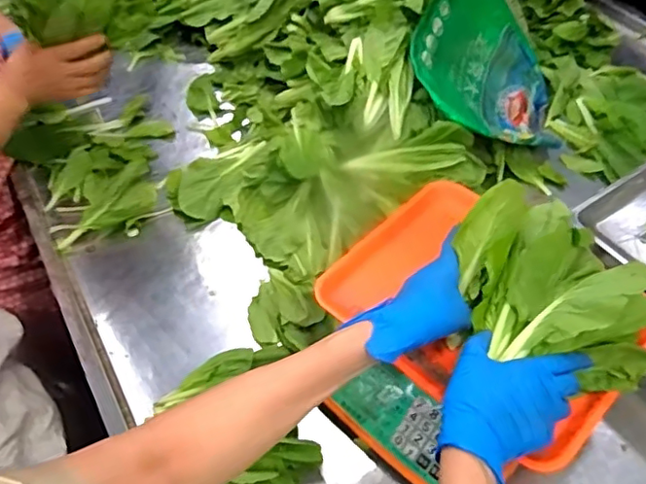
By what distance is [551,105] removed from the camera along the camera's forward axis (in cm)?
96.5

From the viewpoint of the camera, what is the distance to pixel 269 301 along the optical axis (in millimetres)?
738

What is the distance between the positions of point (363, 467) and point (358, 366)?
15.66 inches

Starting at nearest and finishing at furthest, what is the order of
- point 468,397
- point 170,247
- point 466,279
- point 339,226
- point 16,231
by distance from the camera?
point 468,397 → point 466,279 → point 339,226 → point 170,247 → point 16,231

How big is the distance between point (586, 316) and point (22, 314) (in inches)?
37.58

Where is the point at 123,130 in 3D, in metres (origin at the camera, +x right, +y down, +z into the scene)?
(-0.328, -0.179, 1.020)

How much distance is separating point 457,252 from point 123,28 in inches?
22.16

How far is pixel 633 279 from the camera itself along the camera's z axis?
1.650ft

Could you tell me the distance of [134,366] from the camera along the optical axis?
0.720 meters

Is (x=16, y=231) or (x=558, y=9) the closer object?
(x=16, y=231)

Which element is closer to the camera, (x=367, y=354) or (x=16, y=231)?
(x=367, y=354)

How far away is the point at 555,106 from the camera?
966 mm

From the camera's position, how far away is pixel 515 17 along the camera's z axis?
3.001ft

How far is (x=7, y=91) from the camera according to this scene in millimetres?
823

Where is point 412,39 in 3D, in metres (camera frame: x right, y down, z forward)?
(0.121, -0.265, 0.797)

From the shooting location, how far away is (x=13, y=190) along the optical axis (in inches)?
37.35

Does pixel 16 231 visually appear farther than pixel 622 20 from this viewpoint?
No

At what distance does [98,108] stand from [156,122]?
115 mm

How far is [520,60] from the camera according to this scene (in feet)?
3.029

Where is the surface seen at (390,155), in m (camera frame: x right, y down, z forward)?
(0.092, -0.111, 0.778)

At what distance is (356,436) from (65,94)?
0.620 m

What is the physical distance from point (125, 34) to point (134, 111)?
0.737 ft

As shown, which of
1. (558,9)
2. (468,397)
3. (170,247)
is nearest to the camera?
(468,397)
